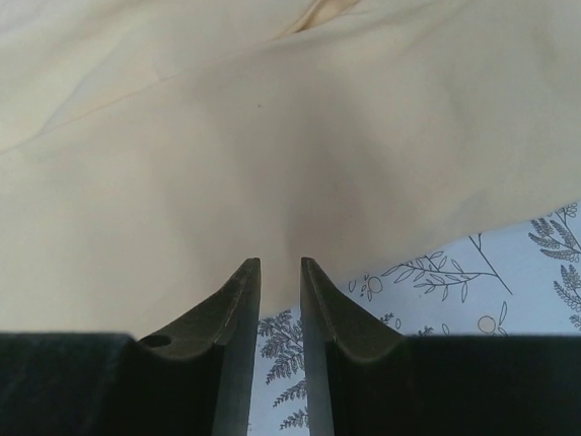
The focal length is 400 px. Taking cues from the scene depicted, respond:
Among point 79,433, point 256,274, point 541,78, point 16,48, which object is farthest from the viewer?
point 16,48

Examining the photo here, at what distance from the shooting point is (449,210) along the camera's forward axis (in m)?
0.182

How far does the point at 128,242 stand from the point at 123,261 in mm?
10

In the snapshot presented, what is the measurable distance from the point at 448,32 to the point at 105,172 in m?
0.175

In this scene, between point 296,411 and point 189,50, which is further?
point 296,411

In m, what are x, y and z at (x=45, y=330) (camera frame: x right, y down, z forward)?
(-0.135, 0.062, 0.215)

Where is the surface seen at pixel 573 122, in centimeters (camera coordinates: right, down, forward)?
(12.4, -4.2, 17.4)

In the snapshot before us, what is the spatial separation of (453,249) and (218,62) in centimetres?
14.0

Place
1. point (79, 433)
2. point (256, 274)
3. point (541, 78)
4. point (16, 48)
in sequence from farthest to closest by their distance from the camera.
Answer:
point (16, 48) → point (541, 78) → point (256, 274) → point (79, 433)

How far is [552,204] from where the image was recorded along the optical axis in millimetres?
180

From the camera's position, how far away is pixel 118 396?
0.035 meters

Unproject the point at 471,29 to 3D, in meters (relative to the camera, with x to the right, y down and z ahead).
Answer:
(0.080, -0.083, 0.174)

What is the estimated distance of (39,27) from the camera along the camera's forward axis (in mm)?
194

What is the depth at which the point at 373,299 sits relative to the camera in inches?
7.63

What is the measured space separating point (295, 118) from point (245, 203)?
4.6 centimetres

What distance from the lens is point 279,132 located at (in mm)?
185

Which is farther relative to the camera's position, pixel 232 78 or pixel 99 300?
pixel 99 300

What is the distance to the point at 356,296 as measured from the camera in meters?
0.195

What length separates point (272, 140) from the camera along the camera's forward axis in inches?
7.33

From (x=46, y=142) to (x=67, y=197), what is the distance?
0.097 ft

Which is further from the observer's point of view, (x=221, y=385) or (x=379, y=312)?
(x=379, y=312)

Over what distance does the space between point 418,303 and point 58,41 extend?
8.62 inches

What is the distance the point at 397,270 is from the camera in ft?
0.627
